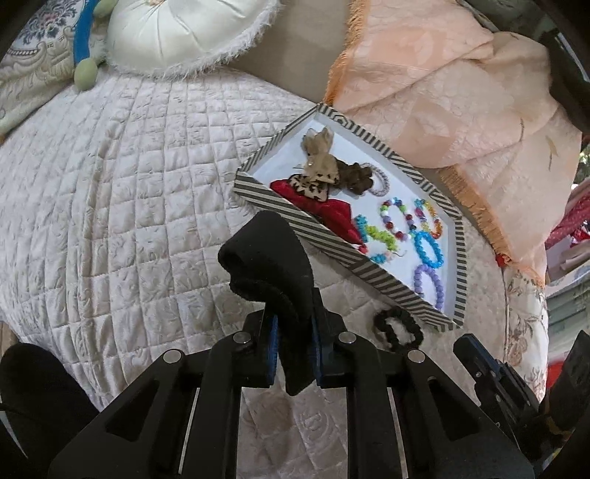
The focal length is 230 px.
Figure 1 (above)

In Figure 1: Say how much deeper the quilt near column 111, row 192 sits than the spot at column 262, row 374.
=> 0.11 m
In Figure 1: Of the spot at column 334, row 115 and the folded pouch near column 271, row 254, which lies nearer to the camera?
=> the folded pouch near column 271, row 254
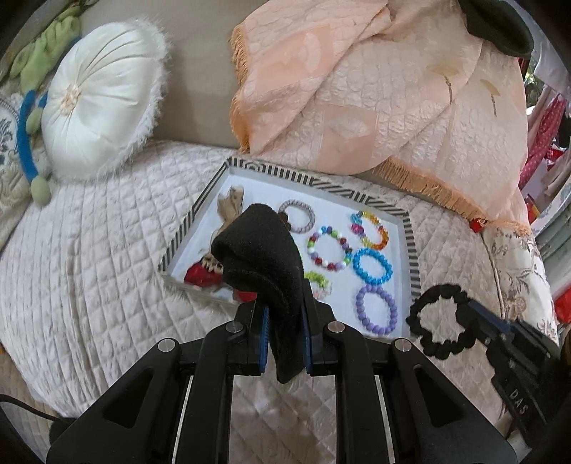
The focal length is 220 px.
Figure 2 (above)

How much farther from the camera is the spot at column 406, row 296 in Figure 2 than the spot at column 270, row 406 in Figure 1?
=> 0.13 m
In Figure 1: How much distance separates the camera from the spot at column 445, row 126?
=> 0.32 m
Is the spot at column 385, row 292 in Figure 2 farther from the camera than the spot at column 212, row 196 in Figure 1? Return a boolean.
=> true
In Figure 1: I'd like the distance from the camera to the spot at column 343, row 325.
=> 0.09 m
